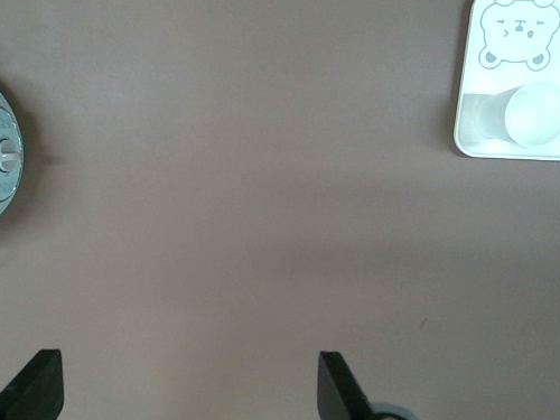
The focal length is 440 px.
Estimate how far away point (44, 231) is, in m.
0.632
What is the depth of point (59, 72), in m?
0.590
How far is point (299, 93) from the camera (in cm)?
58.8
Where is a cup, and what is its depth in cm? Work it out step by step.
Location: (538, 115)
Endpoints: (524, 85), (524, 146)
Size in the image = 146 − 85 = 61 px
Actual size ≈ 7.1 cm
Depth = focal length × actual size / size in the image = 440 × 7.1 / 61 = 51.2 cm
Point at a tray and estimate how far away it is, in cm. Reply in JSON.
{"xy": [470, 84], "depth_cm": 57.7}
